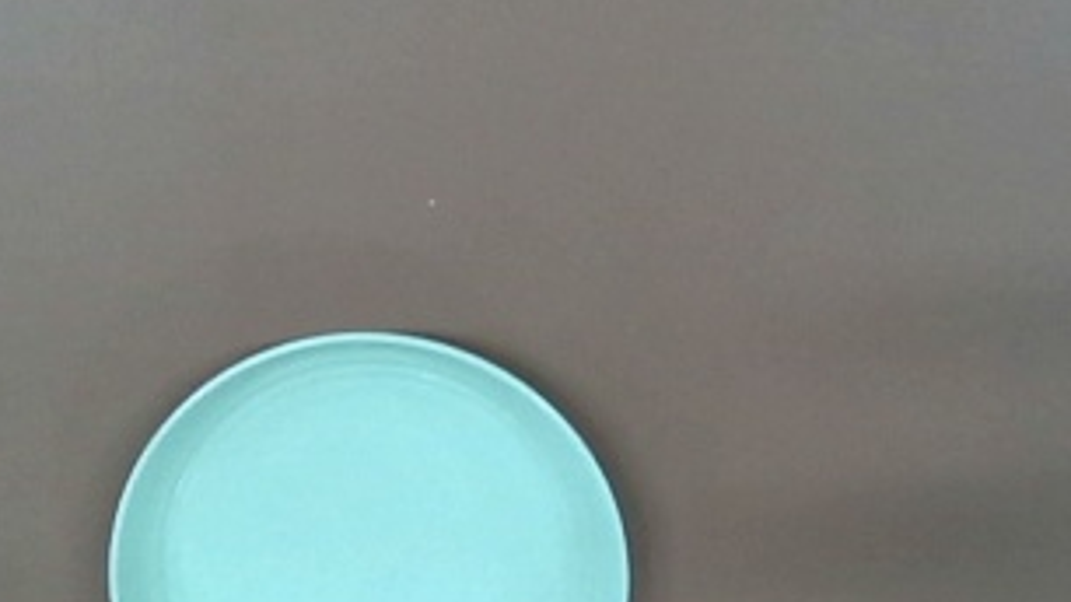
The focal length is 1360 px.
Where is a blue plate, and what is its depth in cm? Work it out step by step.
Position in the image: (369, 558)
Edge pixels: (110, 575), (628, 575)
Span in pixels = 628 - 110 = 518 px
Physical span ≈ 19.8 cm
Depth = focal length * physical span / span in pixels = 1360 * 19.8 / 518 = 52.0 cm
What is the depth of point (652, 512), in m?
0.53
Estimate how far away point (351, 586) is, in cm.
53.8
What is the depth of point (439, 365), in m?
0.51
